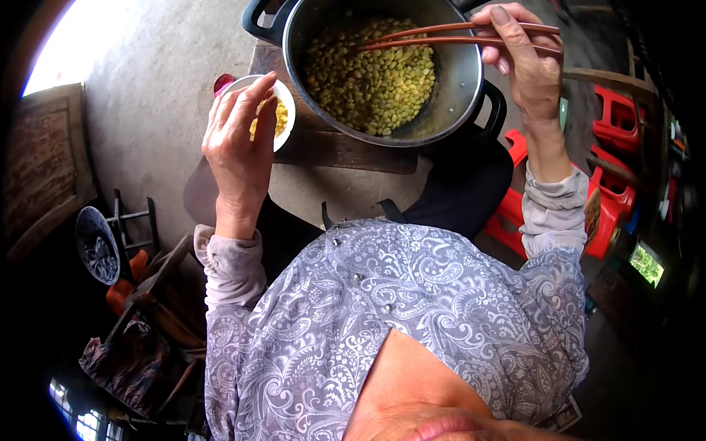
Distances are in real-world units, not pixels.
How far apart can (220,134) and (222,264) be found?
0.530 ft

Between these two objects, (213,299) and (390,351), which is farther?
(213,299)

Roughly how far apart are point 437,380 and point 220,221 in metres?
0.275

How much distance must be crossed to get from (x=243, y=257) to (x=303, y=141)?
22.1 centimetres

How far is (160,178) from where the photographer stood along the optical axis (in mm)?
725

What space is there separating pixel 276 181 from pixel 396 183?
0.421 m

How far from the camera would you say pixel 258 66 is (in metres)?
0.312

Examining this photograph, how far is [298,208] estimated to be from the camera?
2.589ft

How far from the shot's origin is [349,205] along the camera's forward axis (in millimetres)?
807

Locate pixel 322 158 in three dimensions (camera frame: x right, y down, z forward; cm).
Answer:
(-4.9, -10.1, 38.9)

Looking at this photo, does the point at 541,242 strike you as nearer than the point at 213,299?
Yes

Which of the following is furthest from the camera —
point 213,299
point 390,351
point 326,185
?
point 326,185

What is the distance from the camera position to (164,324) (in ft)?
1.773

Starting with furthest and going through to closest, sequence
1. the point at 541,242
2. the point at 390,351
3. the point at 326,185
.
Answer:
the point at 326,185
the point at 541,242
the point at 390,351

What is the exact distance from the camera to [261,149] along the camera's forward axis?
0.656 ft

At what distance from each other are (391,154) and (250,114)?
0.276 m

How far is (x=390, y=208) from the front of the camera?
1.634ft

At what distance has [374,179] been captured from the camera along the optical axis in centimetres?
78.6

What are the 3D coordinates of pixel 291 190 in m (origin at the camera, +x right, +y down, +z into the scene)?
(-0.201, -0.090, 0.761)

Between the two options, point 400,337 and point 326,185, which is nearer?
point 400,337

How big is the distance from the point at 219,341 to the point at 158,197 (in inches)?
35.95

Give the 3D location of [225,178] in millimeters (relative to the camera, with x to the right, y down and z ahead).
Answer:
(-118, -36, 191)

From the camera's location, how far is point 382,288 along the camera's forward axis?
23.2 cm
